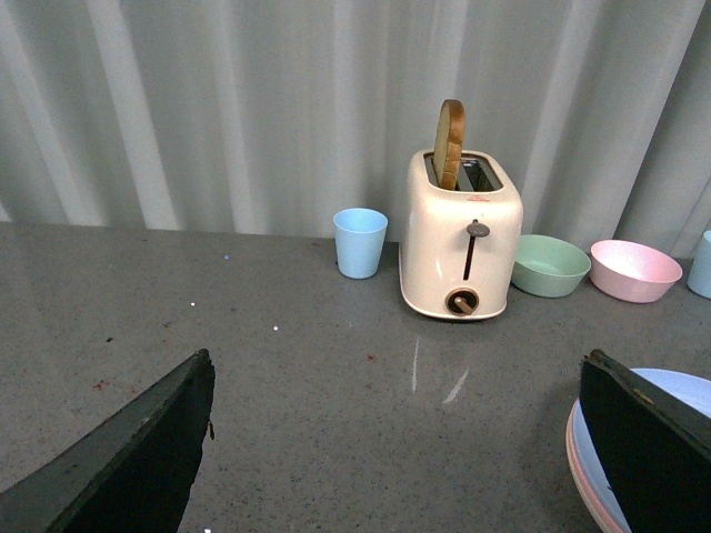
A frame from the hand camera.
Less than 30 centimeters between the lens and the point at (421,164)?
nope
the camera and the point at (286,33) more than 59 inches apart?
nope
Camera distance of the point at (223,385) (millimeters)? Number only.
464
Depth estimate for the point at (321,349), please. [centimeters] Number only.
51.8
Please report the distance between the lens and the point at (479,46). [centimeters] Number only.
61.1
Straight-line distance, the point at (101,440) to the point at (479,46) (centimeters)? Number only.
67.5
